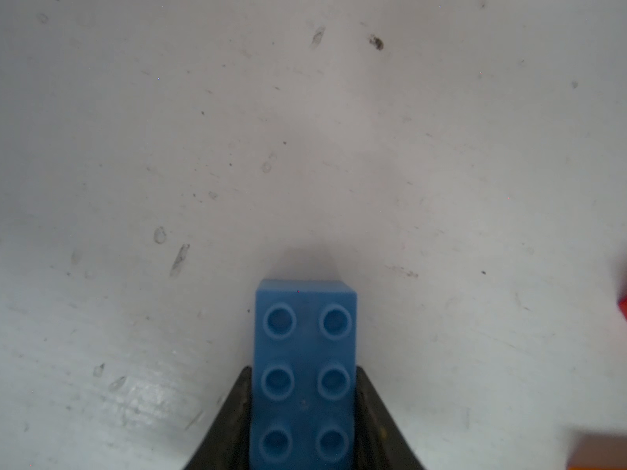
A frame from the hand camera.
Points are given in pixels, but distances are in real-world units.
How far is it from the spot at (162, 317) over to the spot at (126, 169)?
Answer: Around 0.051 meters.
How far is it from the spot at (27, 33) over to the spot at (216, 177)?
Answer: Around 0.080 meters.
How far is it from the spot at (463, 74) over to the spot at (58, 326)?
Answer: Around 0.175 meters.
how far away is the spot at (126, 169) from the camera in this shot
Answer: Approximately 0.090 meters.
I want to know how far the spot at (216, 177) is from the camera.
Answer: Looks like 0.095 meters.
